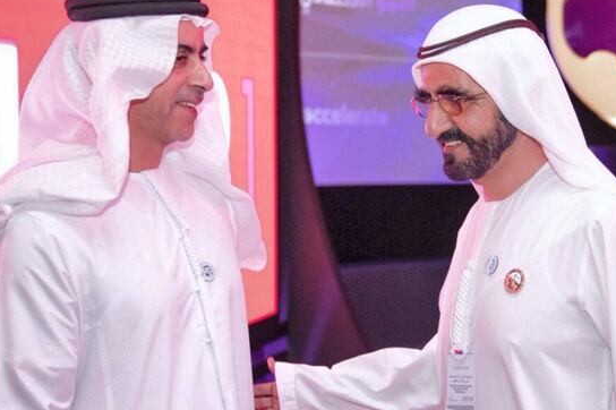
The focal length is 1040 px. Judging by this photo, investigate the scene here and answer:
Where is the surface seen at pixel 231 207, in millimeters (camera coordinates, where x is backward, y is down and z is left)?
(-2633, 7, 194)

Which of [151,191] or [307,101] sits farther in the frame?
[307,101]

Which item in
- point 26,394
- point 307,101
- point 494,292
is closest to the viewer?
point 26,394

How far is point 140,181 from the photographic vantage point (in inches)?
91.8

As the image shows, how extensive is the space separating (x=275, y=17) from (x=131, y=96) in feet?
10.9

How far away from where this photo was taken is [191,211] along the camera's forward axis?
240 cm

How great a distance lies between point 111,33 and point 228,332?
2.28 feet

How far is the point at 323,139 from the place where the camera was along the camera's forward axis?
226 inches

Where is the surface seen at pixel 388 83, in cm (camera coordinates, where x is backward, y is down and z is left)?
(-589, -69, -46)

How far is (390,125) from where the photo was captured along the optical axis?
5.96 metres

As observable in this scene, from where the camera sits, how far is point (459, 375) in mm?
2343

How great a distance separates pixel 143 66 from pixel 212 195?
0.48 m

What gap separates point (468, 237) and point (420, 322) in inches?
129

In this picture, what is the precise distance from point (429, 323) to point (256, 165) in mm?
1426

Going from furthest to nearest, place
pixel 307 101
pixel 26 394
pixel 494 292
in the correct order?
pixel 307 101
pixel 494 292
pixel 26 394

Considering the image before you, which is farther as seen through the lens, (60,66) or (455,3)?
(455,3)

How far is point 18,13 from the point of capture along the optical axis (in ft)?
10.0

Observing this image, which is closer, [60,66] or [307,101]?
[60,66]

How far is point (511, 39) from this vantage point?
2395 millimetres

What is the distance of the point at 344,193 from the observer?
238 inches

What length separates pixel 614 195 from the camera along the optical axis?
223 centimetres

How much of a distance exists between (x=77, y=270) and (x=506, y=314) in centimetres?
91

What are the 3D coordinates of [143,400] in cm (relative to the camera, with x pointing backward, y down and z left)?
(-212, 40, 34)
